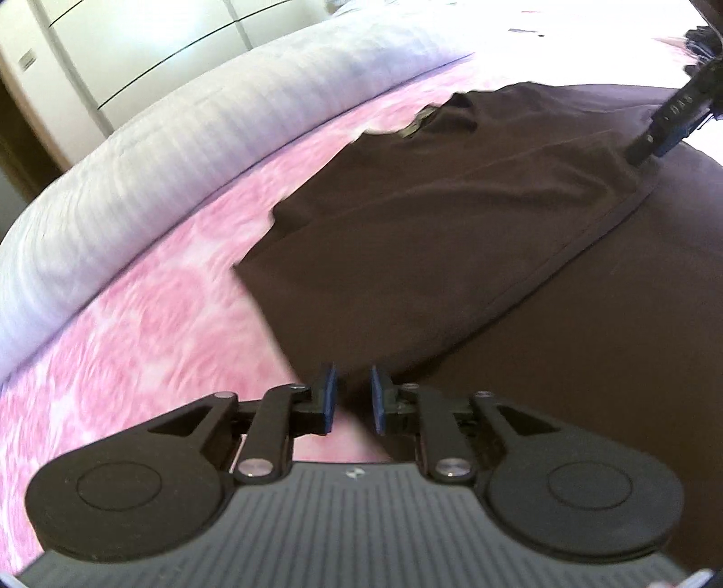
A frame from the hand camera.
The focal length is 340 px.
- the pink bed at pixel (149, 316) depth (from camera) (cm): 33
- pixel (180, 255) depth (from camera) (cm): 37
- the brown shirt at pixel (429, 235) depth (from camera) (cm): 26
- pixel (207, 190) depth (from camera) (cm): 41
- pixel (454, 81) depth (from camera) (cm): 46
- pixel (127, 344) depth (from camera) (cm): 31
